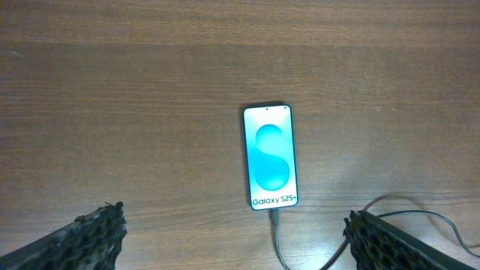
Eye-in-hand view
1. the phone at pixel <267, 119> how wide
7.5 centimeters.
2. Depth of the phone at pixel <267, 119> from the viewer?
37.3 centimeters.
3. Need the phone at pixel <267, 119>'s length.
15.8 centimeters.
